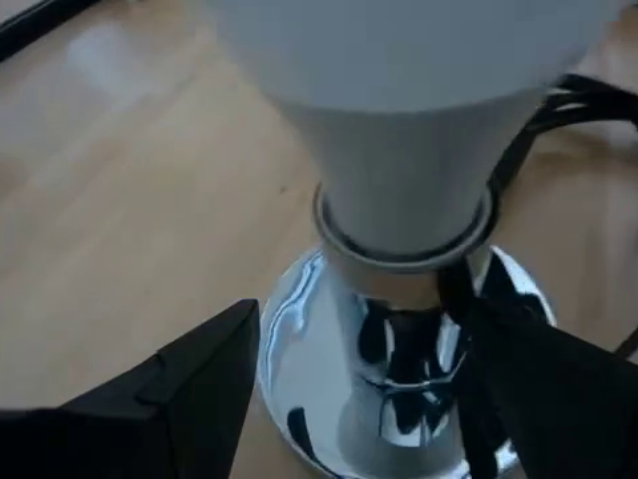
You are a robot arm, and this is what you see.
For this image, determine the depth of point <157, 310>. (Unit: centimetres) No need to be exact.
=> 18 cm.
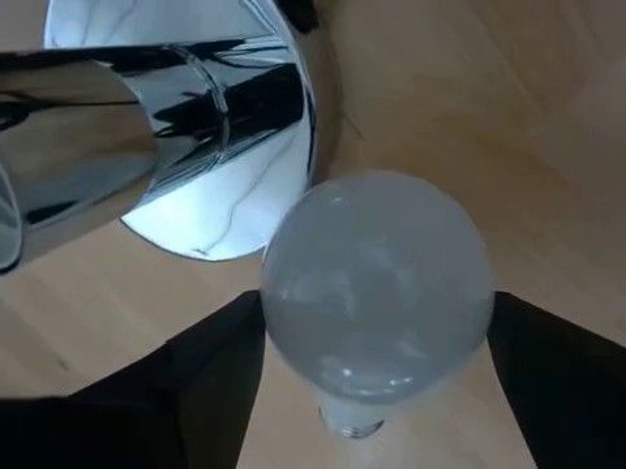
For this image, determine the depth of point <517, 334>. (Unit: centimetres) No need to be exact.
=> 9 cm.
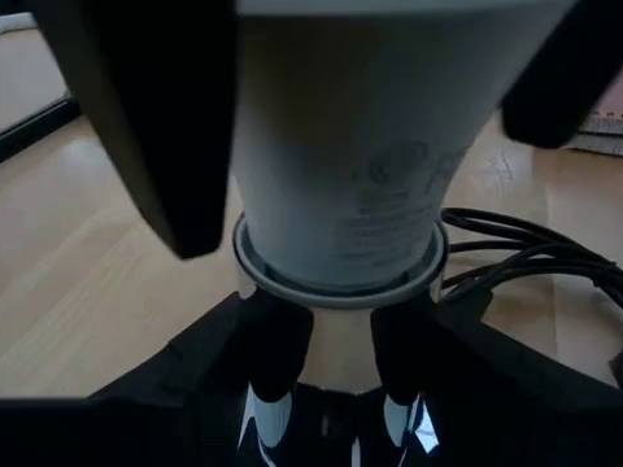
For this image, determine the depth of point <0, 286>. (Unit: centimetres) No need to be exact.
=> 25 cm.
